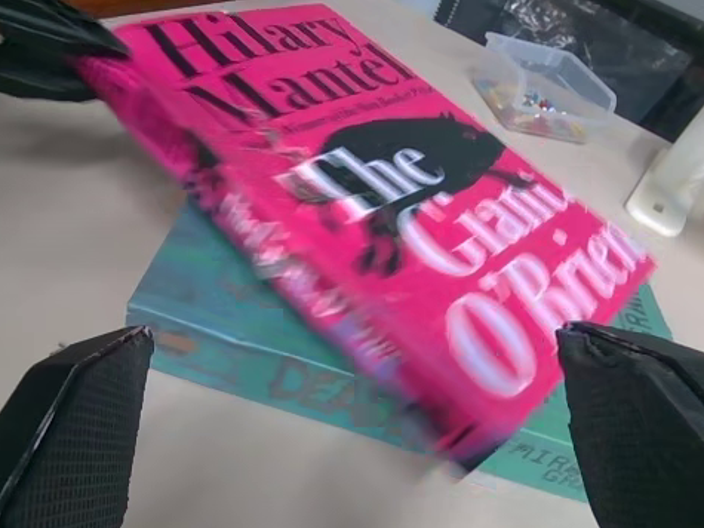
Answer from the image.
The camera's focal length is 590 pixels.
Along the viewing direction, how far away is point (205, 25), in centimetres? Digits only.
=> 29.1
how far past point (266, 123) is point (423, 86), depth-wise
(in centimetres) Digits only.
=> 8.1
Distance of point (399, 319) from the lens, in centimetres? Digits only.
=> 20.4
If you measured straight from point (205, 25) to point (266, 123) with a ruler, what would you get, in centimetres? Digits only.
=> 7.8
depth of point (458, 291)
(in centimetres) Digits only.
=> 22.5
What depth would a depth sensor at the camera report for point (519, 286), in centimetres? Digits only.
=> 24.1
Range to point (212, 404), in centimetres? Digits only.
=> 21.9
Measure point (212, 404) to point (423, 86), straight line. (in centimetres) Digits only.
=> 21.4
